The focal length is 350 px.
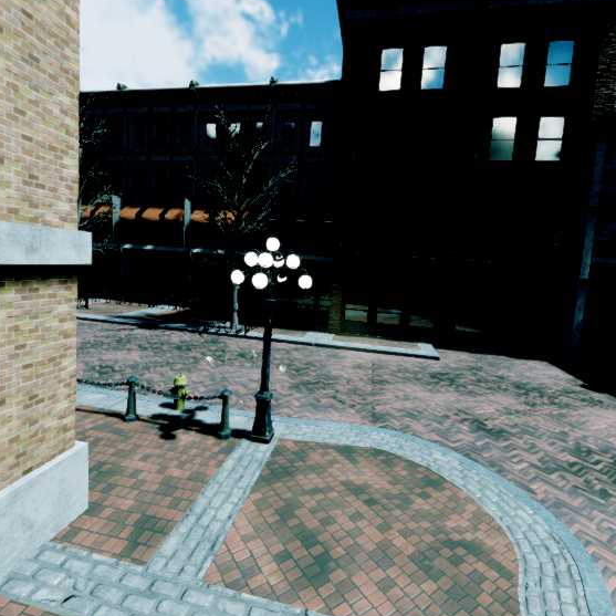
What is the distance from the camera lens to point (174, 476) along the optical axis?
5390 mm

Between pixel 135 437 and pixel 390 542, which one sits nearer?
pixel 390 542

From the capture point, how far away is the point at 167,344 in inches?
529

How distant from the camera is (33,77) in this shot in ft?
11.0

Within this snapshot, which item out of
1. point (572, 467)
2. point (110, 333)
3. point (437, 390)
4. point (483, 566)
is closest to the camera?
point (483, 566)

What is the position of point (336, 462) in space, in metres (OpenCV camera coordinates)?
(0.48, 2.62, 6.15)

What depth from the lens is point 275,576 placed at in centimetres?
386

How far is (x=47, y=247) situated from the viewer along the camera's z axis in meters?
3.59

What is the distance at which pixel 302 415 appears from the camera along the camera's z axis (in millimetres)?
8144

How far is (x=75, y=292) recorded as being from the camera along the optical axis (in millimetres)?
4145

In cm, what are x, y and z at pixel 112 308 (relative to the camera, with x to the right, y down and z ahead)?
(-1135, -2, 2014)

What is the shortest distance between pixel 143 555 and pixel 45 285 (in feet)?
10.3

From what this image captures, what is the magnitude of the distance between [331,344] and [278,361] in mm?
3155

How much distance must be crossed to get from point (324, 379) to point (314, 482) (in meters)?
5.25

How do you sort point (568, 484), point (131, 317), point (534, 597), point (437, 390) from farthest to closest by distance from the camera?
point (131, 317) → point (437, 390) → point (568, 484) → point (534, 597)

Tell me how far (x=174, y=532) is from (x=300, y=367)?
7.60m

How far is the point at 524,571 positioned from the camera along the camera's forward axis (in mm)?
4297

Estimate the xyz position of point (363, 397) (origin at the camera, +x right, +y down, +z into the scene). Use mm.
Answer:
(1446, 2354, 9520)

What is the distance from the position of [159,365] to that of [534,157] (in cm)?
1683

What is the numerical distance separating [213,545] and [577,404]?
10.6 meters

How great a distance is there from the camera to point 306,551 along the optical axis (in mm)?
4221

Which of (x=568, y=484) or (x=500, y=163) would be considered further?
(x=500, y=163)

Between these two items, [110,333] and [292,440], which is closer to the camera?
[292,440]
